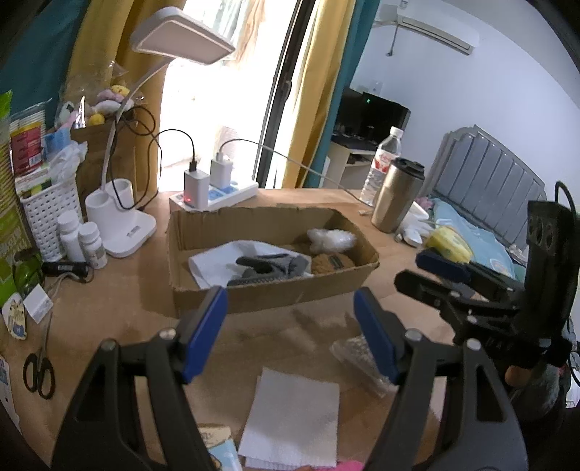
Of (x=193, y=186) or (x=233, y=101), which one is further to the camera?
(x=233, y=101)

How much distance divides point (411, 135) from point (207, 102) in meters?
1.79

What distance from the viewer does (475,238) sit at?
4.250 feet

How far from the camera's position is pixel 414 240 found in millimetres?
450

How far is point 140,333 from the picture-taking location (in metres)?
0.18

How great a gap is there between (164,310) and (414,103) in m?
2.30

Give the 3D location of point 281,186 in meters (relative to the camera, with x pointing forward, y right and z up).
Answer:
(1.116, -0.037, 0.244)

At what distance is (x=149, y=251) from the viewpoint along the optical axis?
0.28 meters

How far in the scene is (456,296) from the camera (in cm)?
11.0

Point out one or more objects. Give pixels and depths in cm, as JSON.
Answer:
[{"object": "bubble-wrap wad", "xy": [332, 239], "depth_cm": 30.9}, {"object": "white tissue sheet", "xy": [294, 420], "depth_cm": 15.7}, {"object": "counter", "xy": [108, 312], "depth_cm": 18.6}, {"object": "cardboard box", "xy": [276, 294], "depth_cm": 23.3}, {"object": "white cloth", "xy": [214, 263], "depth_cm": 27.1}]

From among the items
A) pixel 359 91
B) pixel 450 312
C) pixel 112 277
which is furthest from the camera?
pixel 359 91

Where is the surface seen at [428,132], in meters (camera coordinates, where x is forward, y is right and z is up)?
(1.623, 1.313, 0.963)

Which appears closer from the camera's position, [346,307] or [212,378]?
[212,378]

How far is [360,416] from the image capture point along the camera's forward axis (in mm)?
167

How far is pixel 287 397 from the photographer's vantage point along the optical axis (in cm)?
17.7

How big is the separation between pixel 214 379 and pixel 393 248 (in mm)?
410

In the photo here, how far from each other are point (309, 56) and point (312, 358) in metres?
1.06

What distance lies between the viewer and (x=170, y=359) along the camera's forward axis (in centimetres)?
6.2
